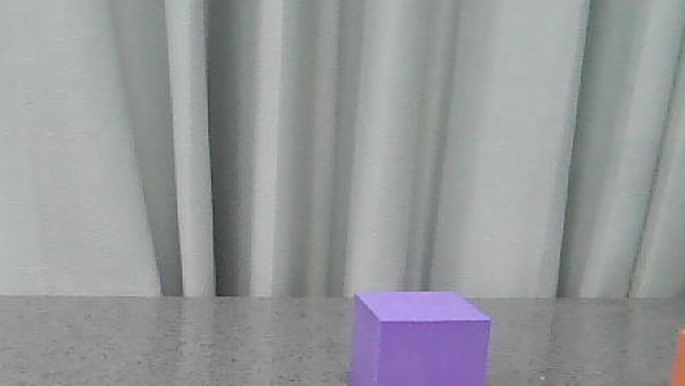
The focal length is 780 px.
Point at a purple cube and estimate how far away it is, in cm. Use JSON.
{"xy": [420, 362], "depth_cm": 41.3}
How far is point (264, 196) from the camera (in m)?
0.66
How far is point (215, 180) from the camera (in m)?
0.67
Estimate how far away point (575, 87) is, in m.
0.65
